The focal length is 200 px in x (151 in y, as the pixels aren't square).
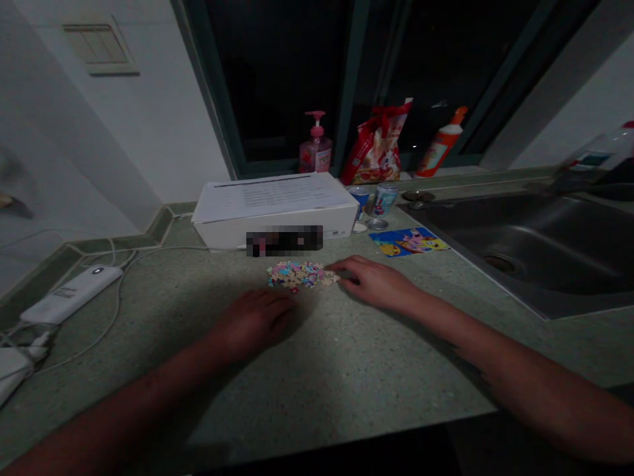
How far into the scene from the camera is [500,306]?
0.39 meters

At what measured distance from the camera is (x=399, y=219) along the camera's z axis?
600 mm

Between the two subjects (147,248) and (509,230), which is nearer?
(147,248)

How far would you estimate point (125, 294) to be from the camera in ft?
1.19

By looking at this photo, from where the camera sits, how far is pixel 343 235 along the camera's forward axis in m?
0.51

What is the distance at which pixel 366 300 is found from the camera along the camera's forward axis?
0.33 meters

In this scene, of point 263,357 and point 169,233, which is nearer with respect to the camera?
point 263,357

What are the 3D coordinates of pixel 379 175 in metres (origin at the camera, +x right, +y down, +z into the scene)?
(0.178, -0.241, 0.626)

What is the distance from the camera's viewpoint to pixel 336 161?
708mm

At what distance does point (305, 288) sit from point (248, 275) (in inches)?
4.91

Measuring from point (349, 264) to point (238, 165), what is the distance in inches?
21.49

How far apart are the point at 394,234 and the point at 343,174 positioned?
341 millimetres

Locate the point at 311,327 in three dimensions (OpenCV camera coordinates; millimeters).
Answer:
(-11, 189, 332)

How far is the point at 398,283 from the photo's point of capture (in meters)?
0.32

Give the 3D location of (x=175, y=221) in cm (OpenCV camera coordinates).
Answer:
(-42.2, -6.6, 55.9)

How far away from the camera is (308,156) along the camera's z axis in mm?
574

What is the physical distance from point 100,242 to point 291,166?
63.6 centimetres

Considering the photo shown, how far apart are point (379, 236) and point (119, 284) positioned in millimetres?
600

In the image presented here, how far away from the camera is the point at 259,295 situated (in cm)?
31.1

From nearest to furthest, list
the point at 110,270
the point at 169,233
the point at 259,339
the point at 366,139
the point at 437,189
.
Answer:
the point at 259,339 → the point at 110,270 → the point at 169,233 → the point at 366,139 → the point at 437,189

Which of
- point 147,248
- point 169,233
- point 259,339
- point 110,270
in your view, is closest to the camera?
point 259,339

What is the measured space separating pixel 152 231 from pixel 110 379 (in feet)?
1.25
